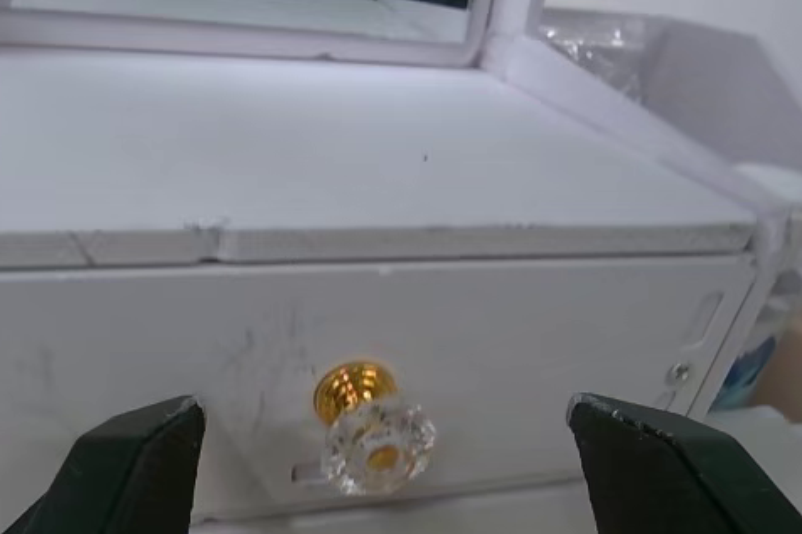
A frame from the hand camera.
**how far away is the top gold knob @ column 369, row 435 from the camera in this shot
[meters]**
Somewhere near 0.107 meters.

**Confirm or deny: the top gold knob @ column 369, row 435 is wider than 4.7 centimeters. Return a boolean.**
False

